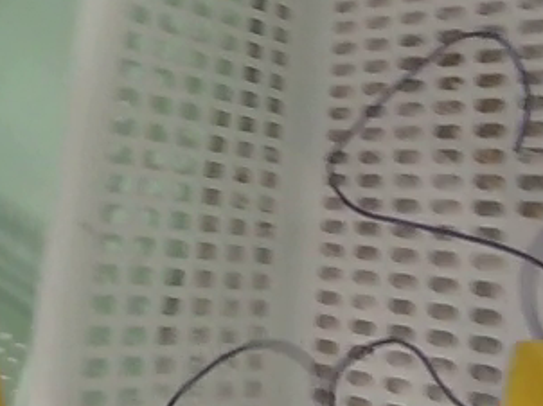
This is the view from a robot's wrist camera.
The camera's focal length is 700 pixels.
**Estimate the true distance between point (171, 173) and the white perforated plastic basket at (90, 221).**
3.6 cm

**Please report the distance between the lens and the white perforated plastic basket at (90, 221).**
23.8 cm

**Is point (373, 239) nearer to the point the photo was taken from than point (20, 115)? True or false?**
true

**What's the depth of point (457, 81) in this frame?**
26.8 cm

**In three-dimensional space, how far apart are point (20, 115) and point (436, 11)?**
26.7 cm

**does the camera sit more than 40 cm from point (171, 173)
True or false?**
false

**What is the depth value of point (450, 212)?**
26.6 cm

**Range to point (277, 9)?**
29.2 cm

